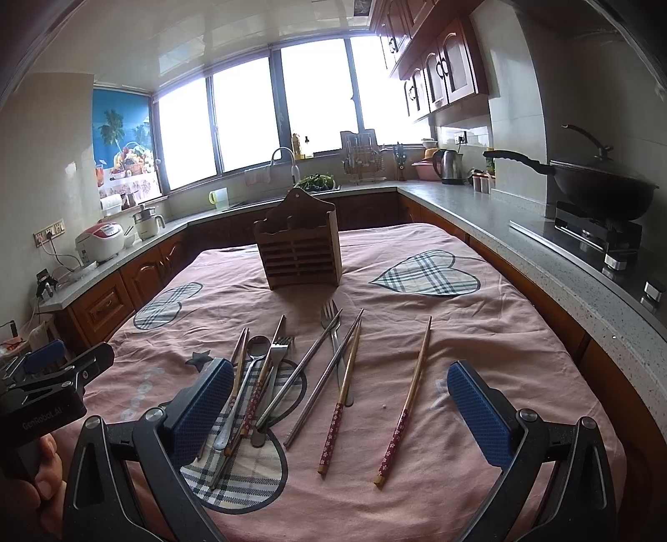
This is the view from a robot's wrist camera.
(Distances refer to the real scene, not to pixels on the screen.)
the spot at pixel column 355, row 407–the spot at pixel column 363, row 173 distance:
1771 millimetres.
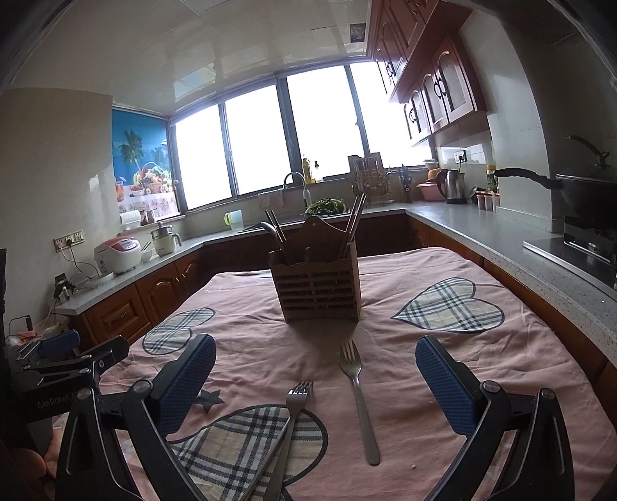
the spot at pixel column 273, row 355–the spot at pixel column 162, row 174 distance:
2500 millimetres.
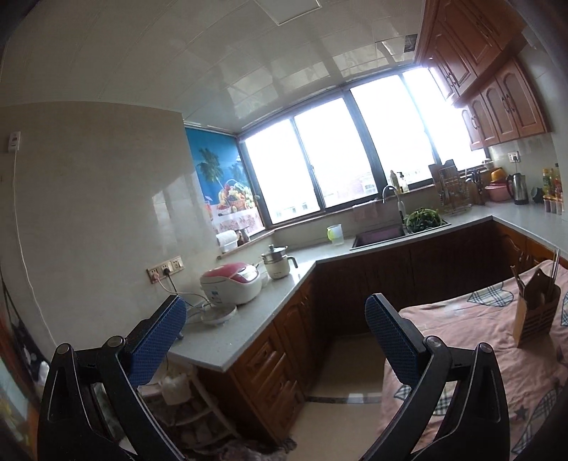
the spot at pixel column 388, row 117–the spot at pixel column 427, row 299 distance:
1704 millimetres.
